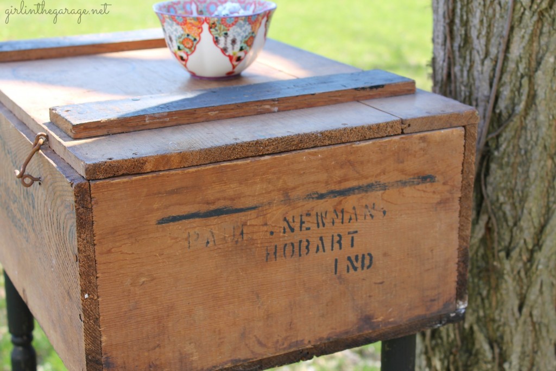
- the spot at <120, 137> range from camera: 43 inches
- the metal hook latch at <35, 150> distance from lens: 43 inches
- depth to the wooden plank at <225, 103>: 46 inches
